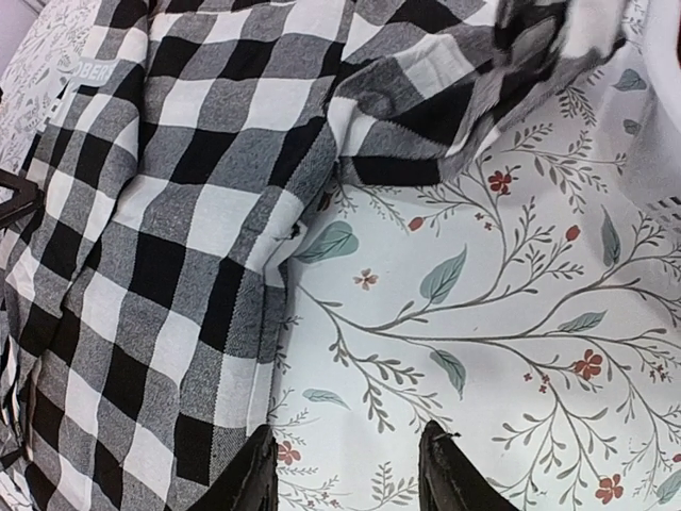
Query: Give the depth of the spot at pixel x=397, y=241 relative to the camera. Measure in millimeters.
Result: Roughly 182 millimeters.
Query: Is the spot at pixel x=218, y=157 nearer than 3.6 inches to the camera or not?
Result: No
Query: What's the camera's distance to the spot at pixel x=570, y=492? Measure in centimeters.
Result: Around 13.5 centimeters.
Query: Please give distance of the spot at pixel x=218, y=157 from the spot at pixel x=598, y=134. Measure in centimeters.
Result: My estimate is 22.8 centimeters.
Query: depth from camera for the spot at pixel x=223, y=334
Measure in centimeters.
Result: Maybe 16.8 centimeters.
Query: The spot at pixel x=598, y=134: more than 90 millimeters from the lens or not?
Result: Yes
